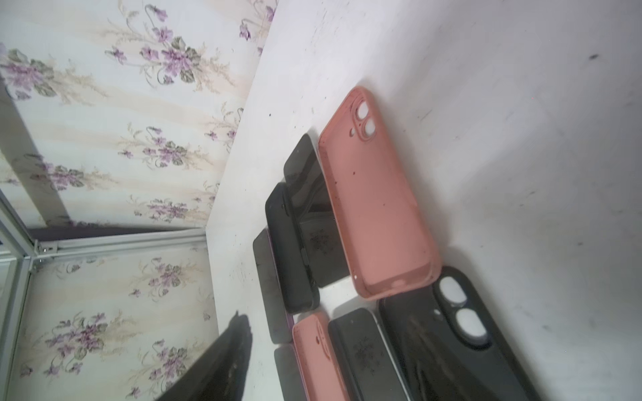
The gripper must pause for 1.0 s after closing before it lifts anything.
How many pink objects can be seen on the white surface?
There are two pink objects.
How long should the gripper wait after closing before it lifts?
It should wait 1.0 s before lifting.
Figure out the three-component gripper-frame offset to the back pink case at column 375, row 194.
43 mm right, 8 mm up and 102 mm forward to get there.
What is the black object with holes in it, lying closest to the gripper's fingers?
It looks like a black phone case.
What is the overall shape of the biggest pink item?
Rectangle with rounded corners
